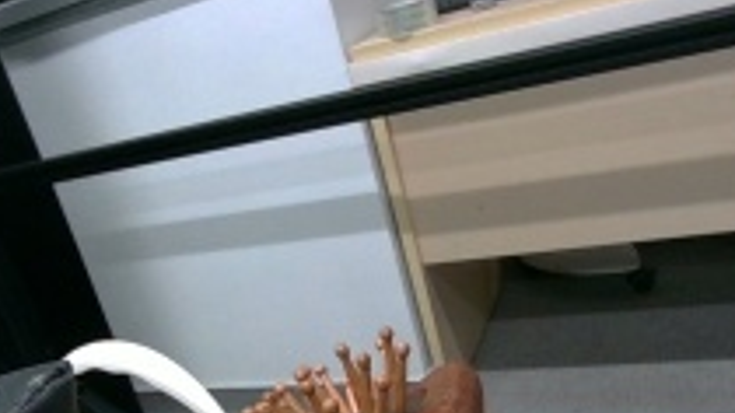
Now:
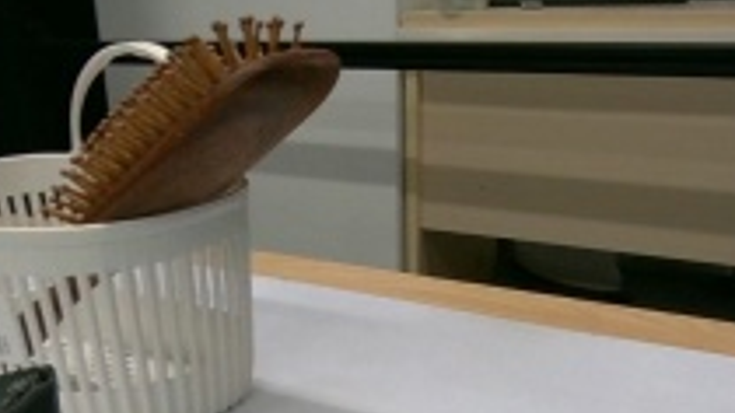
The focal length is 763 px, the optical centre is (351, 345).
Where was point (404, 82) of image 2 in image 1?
[369, 122]
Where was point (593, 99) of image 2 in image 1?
[578, 90]
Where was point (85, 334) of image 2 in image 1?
out of view
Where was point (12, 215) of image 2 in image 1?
out of view
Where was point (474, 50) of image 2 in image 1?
[449, 79]
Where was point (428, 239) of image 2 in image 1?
[433, 273]
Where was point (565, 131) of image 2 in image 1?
[555, 129]
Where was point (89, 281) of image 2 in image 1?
out of view
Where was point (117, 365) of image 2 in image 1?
out of view
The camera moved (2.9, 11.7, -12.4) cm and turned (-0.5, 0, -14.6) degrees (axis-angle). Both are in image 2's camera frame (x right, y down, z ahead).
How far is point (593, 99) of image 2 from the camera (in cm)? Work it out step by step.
In image 1: (578, 90)
Lens distortion: small
Without the rotation = (578, 90) rotated by (0.5, 0, 14.6) degrees = (637, 148)
Shift in y = 148 - 99 = 49 px
Pixels from centre = 148 - 345 = -197 px
Depth = (focal length · move down - pixels from centre · move ahead) / shift = (763 · 11.7 - (-197) · (-12.4)) / 49 = (8927.1 - 2442.8) / 49 = 6484.3 / 49 = 132.3 cm
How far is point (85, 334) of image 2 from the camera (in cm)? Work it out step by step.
In image 1: out of view, so can't triangulate
Depth by eye ≈ 29.9 cm
